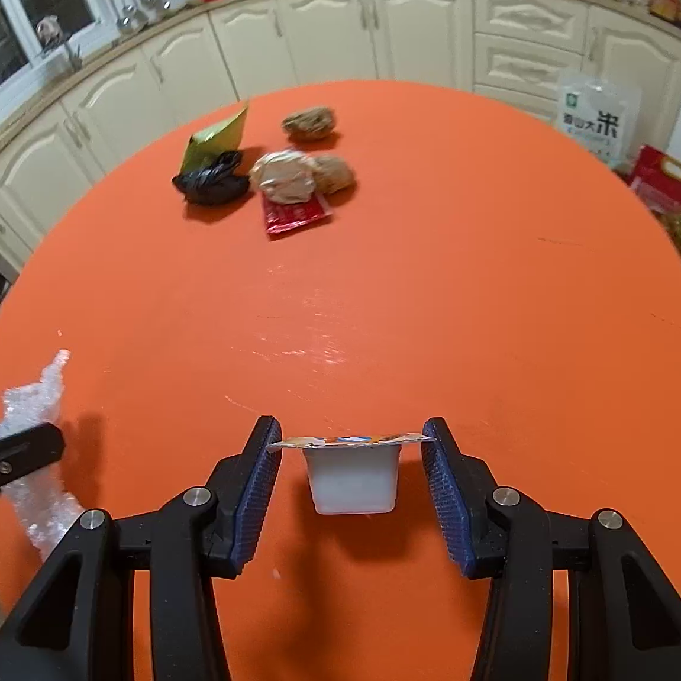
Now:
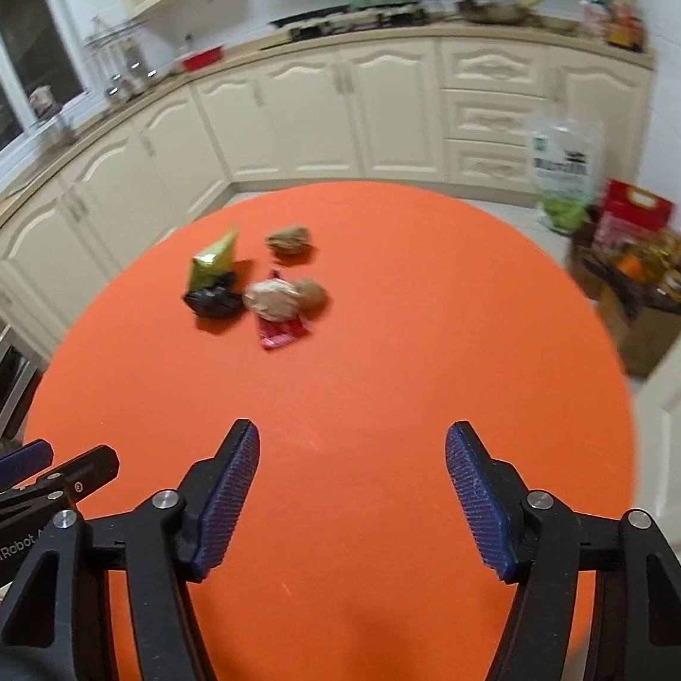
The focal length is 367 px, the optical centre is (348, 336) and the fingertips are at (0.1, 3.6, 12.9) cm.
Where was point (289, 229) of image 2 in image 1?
[311, 110]
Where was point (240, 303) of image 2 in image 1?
[245, 185]
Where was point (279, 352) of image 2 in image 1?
[290, 239]
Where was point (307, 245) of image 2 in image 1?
[332, 129]
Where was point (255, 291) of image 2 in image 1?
[264, 162]
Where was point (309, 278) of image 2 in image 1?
[332, 156]
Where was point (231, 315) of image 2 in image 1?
[231, 200]
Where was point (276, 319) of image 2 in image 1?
[287, 201]
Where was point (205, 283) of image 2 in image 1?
[202, 165]
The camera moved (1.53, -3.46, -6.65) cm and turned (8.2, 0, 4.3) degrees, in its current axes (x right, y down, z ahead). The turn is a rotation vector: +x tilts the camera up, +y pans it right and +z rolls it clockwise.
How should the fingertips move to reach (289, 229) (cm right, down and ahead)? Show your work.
Same point in image 1: (311, 110)
Lens distortion: too large to triangulate
Estimated depth ≈ 32.7 cm
Right of the camera ≈ -5.5 cm
Down from the camera ≈ -9.9 cm
From the fingertips = (right, down, depth) - fingertips = (-5.5, -9.9, 32.7) - (0.1, 3.6, 12.9) = (-5.6, -13.5, 19.8) cm
Between the fingers? no
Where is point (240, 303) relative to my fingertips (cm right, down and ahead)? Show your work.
Same point in image 1: (245, 185)
Lens distortion: too large to triangulate
Estimated depth ≈ 30.6 cm
Right of the camera ≈ -9.3 cm
Down from the camera ≈ -2.9 cm
From the fingertips = (right, down, depth) - fingertips = (-9.3, -2.9, 30.6) - (0.1, 3.6, 12.9) = (-9.4, -6.5, 17.7) cm
Between the fingers? no
